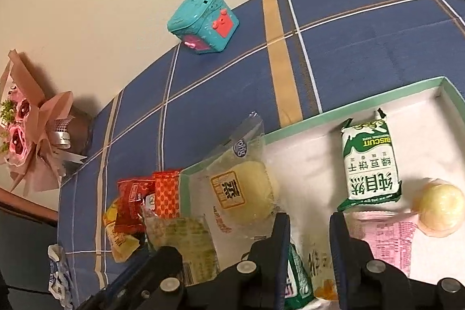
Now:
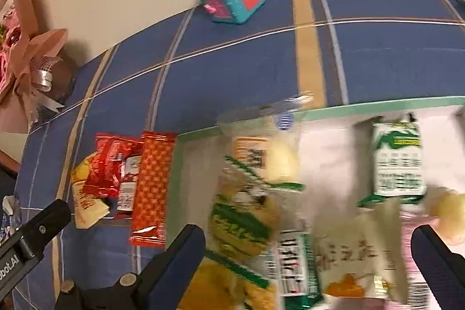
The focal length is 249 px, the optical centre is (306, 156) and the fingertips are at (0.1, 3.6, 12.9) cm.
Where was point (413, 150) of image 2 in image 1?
[383, 149]
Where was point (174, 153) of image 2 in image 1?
[179, 188]
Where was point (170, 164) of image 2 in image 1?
[178, 197]
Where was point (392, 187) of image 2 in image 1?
[364, 190]
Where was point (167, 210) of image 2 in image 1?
[181, 237]
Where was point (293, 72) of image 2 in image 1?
[270, 90]
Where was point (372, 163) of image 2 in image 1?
[344, 169]
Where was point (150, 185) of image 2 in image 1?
[166, 217]
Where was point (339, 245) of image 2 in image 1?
[320, 253]
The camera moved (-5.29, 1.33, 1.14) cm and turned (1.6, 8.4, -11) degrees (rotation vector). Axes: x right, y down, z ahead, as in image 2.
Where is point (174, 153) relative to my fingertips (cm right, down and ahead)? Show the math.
Match in image 1: (179, 188)
Lens distortion: large, but it has little effect on this depth
With the camera's turn undone = (179, 188) rotated by (-1.6, -8.4, 11) degrees = (124, 167)
Shift in x = 124 - 174 = -50 px
Pixels from centre = 124 - 306 = -182 px
Depth = (focal length * move right - pixels from centre * move ahead) / shift = (249 * (-5.29) - (-182) * 1.14) / (-50) = (-1317.21 - (-207.48)) / (-50) = -1109.73 / (-50) = 22.2 cm
Right of the camera: about -13.1 cm
Down from the camera: about -0.3 cm
Offset = (right, down, depth) - fingertips = (-13.1, -0.3, 22.2) - (0.1, 3.6, 12.9) = (-13.2, -3.9, 9.3) cm
Is that point where the fingertips would close? no
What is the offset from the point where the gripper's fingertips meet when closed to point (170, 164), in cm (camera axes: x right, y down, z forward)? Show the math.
Match in image 1: (178, 197)
Lens distortion: large, but it has little effect on this depth
With the camera's turn undone = (178, 197) rotated by (-1.6, -8.4, 11) degrees = (120, 177)
Shift in x = 120 - 170 = -50 px
Pixels from centre = 120 - 306 = -186 px
Depth = (focal length * move right - pixels from centre * move ahead) / shift = (249 * (-5.29) - (-186) * 1.14) / (-50) = (-1317.21 - (-212.04)) / (-50) = -1105.17 / (-50) = 22.1 cm
Right of the camera: about -13.5 cm
Down from the camera: about 0.8 cm
Offset = (right, down, depth) - fingertips = (-13.5, 0.8, 22.1) - (0.1, 3.6, 12.9) = (-13.6, -2.8, 9.2) cm
Is that point where the fingertips would close? no
